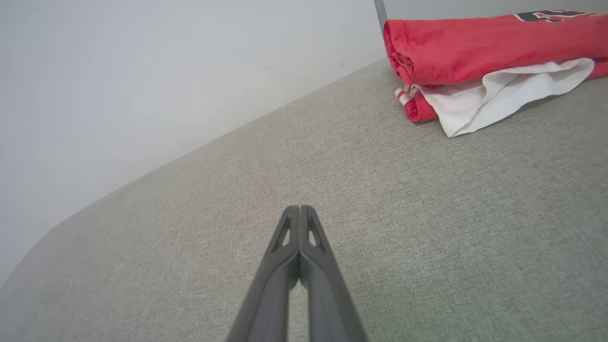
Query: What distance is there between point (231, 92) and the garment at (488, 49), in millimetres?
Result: 479
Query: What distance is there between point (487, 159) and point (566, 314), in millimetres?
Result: 101
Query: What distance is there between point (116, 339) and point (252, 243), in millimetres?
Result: 150
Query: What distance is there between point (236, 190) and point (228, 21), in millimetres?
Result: 398
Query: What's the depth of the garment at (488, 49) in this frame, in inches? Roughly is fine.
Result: 9
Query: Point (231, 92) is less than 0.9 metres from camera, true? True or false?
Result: True.
